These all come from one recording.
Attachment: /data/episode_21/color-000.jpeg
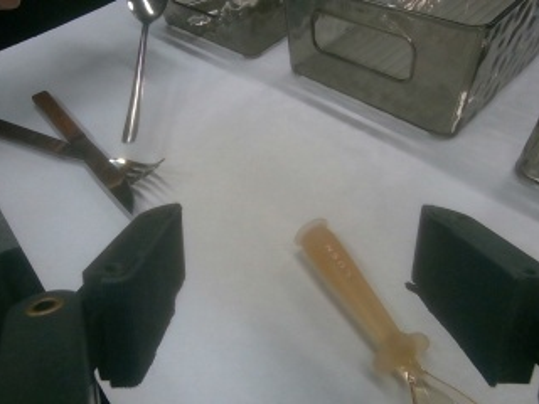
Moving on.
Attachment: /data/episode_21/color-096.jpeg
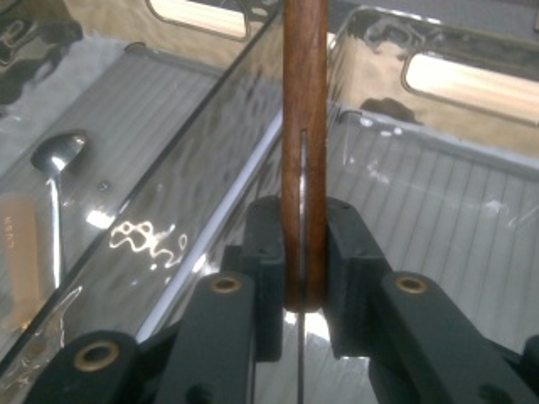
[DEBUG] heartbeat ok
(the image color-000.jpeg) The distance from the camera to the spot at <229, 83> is 323 mm.
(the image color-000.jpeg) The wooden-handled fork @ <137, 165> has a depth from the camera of 268 mm.
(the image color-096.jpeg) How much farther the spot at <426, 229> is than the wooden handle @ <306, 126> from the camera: 126 mm.
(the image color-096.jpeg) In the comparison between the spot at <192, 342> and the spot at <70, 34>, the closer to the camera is the spot at <192, 342>.
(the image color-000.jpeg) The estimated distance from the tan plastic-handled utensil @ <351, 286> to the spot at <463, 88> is 135 mm.
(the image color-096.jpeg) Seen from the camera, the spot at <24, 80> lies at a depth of 237 mm.
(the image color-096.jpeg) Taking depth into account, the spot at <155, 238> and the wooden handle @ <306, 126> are 110 mm apart.
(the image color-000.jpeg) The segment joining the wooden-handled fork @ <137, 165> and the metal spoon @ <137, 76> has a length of 125 mm.
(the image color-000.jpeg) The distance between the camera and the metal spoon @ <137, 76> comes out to 346 mm.
